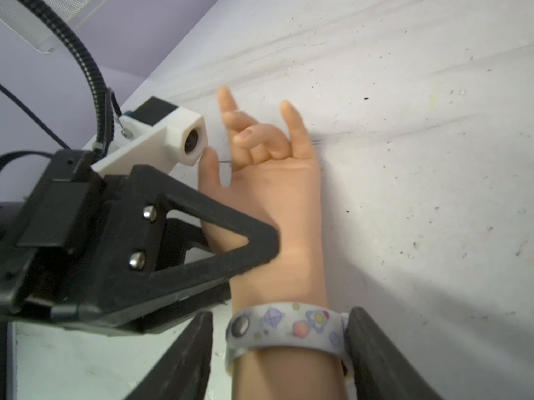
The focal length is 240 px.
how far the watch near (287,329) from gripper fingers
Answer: 0.8 centimeters
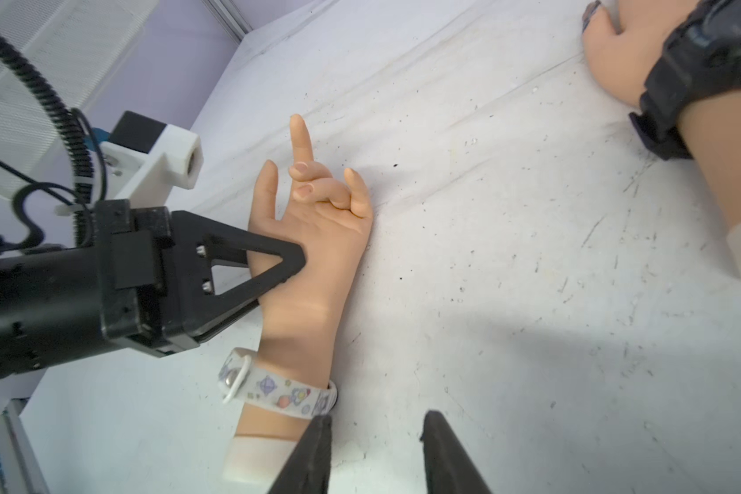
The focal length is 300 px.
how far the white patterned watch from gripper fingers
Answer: 8.1 centimeters
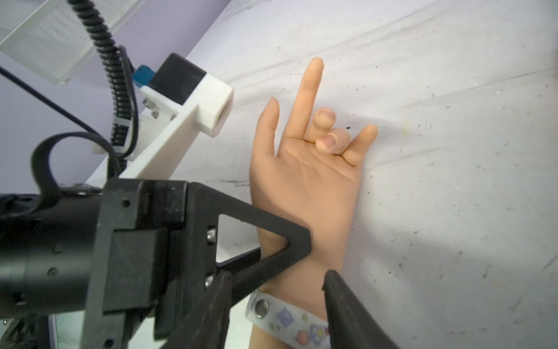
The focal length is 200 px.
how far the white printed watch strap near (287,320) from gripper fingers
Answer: 3.6 centimeters
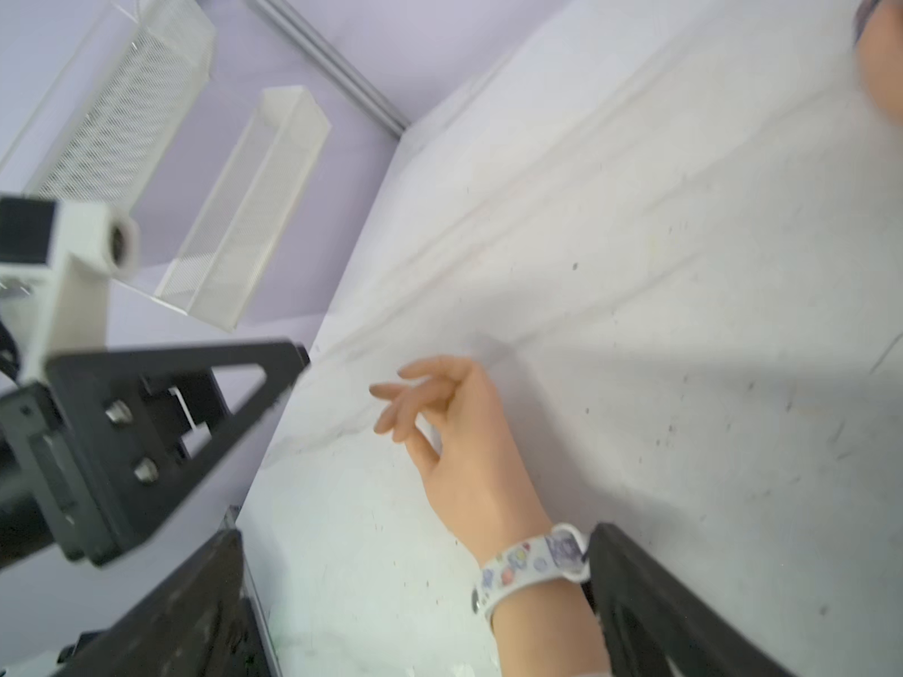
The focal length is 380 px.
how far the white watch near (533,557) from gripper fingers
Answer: 9.7 centimeters
